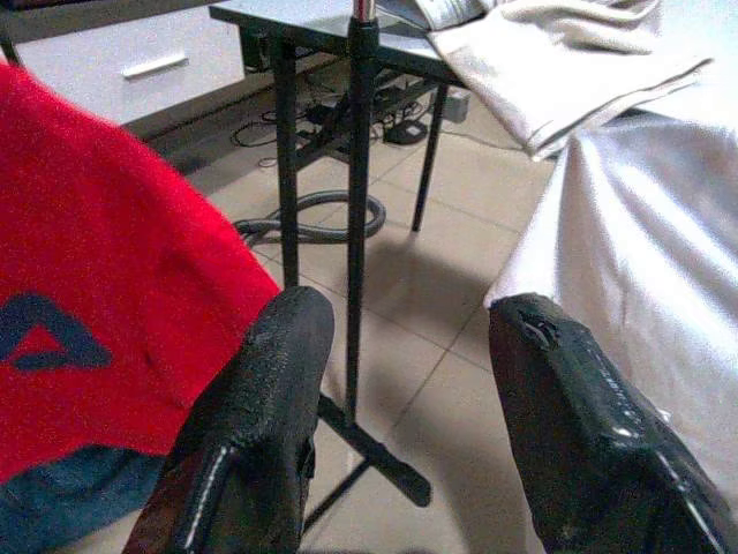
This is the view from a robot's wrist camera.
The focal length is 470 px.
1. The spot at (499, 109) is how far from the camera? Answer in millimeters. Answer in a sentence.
Relative to the camera, the spot at (499, 109) sits at a depth of 394 millimeters.
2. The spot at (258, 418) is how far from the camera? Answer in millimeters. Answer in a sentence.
Relative to the camera, the spot at (258, 418) sits at a depth of 61 millimeters.
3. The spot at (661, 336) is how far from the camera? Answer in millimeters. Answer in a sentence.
Relative to the camera, the spot at (661, 336) sits at a depth of 288 millimeters.
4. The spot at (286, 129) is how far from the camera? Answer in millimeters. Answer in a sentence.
Relative to the camera, the spot at (286, 129) sits at a depth of 644 millimeters.
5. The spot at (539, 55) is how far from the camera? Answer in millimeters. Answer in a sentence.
Relative to the camera, the spot at (539, 55) sits at a depth of 429 millimeters.
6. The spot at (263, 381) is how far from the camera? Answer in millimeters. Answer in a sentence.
Relative to the camera, the spot at (263, 381) sits at a depth of 66 millimeters.
